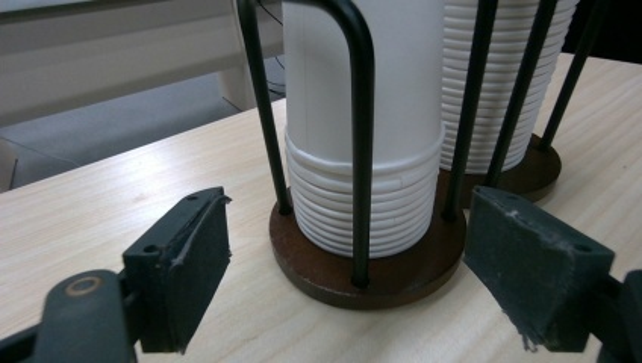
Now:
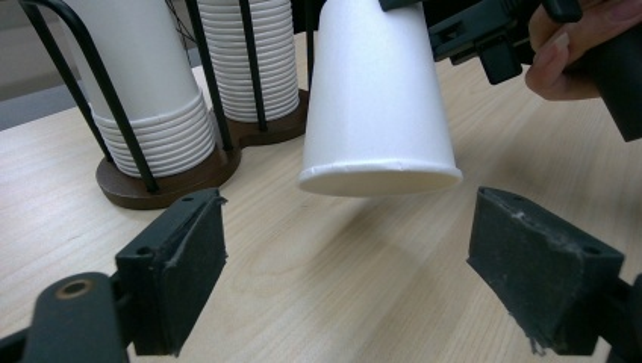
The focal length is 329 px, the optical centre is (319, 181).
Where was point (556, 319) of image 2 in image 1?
on the gripper
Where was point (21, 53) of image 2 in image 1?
[158, 49]
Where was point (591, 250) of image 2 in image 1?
on the gripper
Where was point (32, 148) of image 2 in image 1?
[183, 172]
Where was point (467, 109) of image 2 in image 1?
out of view
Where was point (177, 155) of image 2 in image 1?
[397, 230]
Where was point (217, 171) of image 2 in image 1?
[447, 261]
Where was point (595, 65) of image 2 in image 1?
out of view
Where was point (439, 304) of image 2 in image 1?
out of view
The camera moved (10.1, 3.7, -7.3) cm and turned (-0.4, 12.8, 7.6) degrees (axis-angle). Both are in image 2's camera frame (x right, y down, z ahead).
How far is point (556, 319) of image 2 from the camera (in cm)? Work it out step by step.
Match in image 1: it moves with the camera, so can't triangulate
Depth by eye: about 6.6 cm
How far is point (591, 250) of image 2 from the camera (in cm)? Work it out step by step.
Match in image 1: it moves with the camera, so can't triangulate
Depth by eye: about 6.2 cm
